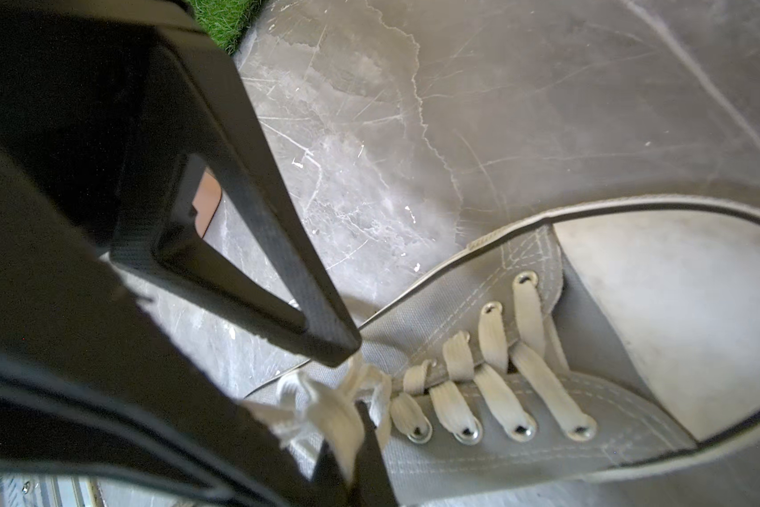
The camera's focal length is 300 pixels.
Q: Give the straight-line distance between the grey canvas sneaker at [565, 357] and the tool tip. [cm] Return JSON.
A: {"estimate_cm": 7.5}
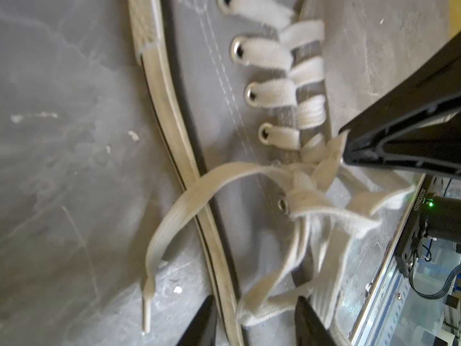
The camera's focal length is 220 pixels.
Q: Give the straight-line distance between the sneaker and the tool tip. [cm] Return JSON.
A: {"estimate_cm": 7.7}
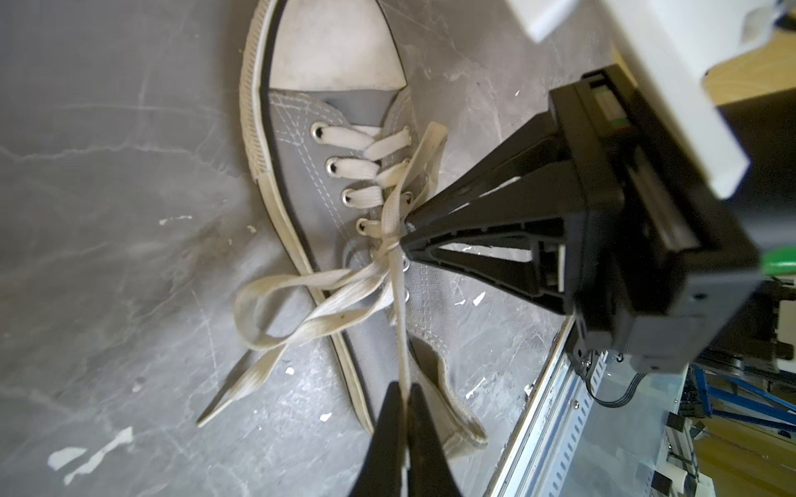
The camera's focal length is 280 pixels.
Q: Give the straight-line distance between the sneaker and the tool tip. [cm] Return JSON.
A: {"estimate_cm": 9.5}
